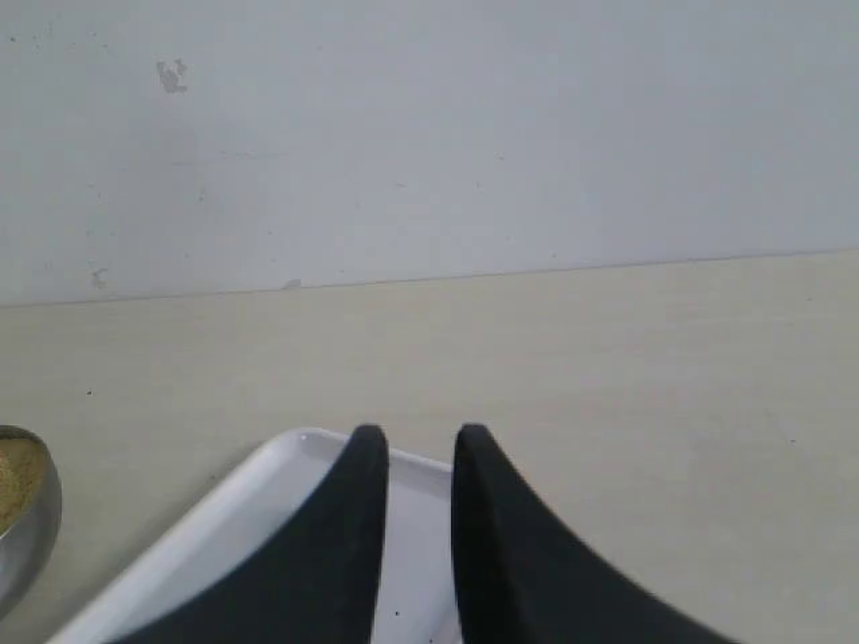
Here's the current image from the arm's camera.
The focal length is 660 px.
**wrist view, fingers at the tray at x=255, y=505, up or down?**
down

**Can you see if the tray at x=255, y=505 is left of the fingertips? Return a boolean.**
true

**How far does the arm still need to advance before the fingertips are even with the tray at x=255, y=505?**
roughly 25.7 centimetres

